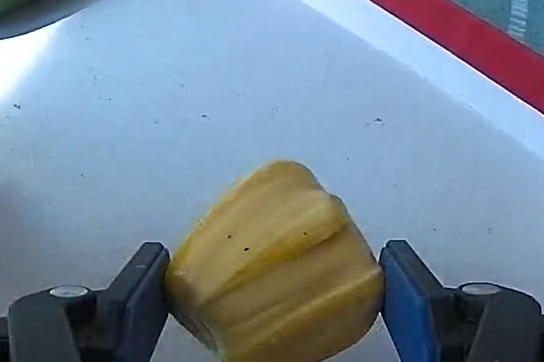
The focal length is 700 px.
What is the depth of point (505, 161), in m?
0.241
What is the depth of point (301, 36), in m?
0.285
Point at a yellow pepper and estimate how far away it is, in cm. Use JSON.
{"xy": [275, 271], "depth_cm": 12.5}
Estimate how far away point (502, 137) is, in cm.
24.9
